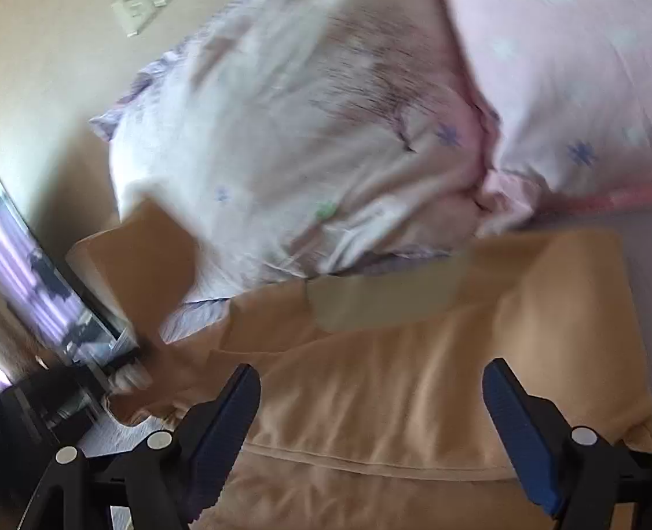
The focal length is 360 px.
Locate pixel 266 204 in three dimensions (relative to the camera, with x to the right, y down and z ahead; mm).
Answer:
(-56, -56, 325)

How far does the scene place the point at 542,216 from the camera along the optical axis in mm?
265

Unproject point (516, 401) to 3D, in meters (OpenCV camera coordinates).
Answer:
(0.051, 0.037, 0.082)

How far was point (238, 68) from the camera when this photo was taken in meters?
0.29

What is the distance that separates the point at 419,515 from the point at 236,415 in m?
0.15

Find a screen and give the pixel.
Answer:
(37, 273)

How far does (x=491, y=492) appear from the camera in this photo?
0.511ft

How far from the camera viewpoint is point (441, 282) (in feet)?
0.98

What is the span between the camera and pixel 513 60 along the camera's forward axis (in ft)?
0.68

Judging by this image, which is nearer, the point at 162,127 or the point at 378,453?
the point at 378,453

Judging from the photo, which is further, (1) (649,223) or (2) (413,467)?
(1) (649,223)

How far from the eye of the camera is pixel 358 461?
0.21 m

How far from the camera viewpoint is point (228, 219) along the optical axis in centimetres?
34.5

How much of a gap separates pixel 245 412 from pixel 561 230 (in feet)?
0.90

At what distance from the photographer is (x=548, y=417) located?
0.237 ft

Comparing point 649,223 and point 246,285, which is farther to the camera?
point 246,285

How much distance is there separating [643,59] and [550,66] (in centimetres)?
7.2

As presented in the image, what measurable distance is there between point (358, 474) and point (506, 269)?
197mm
